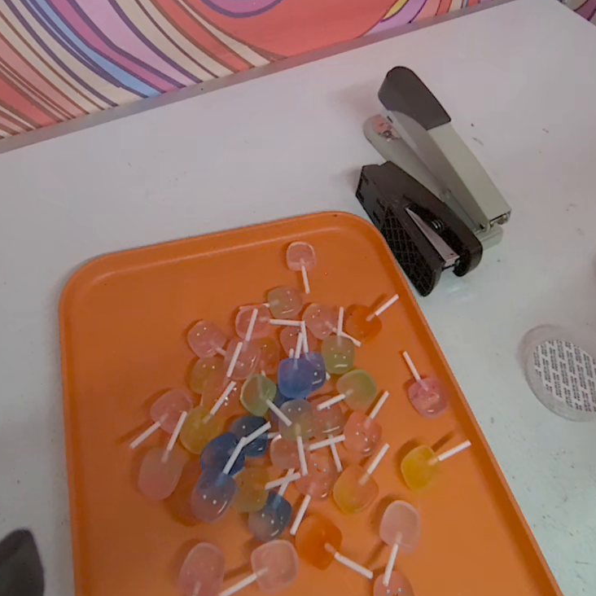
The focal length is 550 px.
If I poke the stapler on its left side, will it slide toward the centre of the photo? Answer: no
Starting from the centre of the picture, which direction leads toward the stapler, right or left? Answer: right
